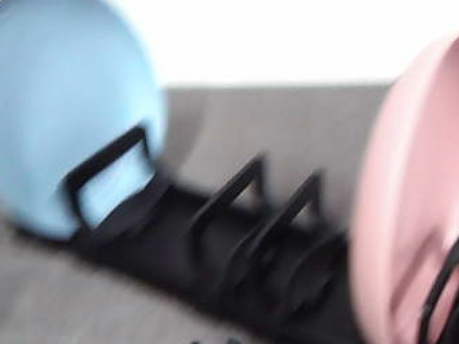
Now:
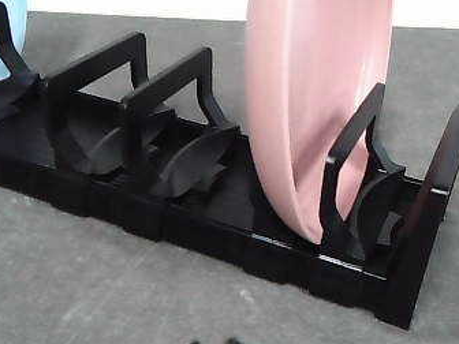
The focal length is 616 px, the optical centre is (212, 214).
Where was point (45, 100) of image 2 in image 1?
[186, 240]
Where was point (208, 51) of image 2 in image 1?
[321, 174]
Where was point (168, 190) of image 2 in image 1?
[286, 311]
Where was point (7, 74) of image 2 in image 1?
[146, 179]
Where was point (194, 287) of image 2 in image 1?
out of view
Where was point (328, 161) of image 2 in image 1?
[421, 315]
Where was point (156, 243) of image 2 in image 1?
out of view
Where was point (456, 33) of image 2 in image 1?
out of view
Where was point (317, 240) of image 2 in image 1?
out of view
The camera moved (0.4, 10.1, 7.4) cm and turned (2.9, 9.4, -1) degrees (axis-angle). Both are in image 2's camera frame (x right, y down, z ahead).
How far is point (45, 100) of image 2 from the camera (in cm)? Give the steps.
In image 1: (186, 240)
Lens distortion: small
Without the rotation = (186, 240) rotated by (-2.9, -9.4, 1) degrees = (82, 271)
Disparity in y = 271 − 100 = 171 px
Pixels from centre = 271 − 214 = 57 px
Depth = (focal length × move down − pixels from centre × move ahead) / disparity = (616 × 10.1 − 57 × 7.4) / 171 = (6221.6 − 421.8) / 171 = 5799.8 / 171 = 33.9 cm
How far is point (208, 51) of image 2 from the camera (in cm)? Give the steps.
In image 1: (321, 174)
Lens distortion: small
Without the rotation = (321, 174) rotated by (-2.9, -9.4, 1) degrees = (219, 207)
Disparity in y = 207 − 51 = 156 px
Pixels from centre = 207 − 214 = -7 px
Depth = (focal length × move down − pixels from centre × move ahead) / disparity = (616 × 10.1 − (-7) × 7.4) / 156 = (6221.6 − (-51.8)) / 156 = 6273.4 / 156 = 40.2 cm
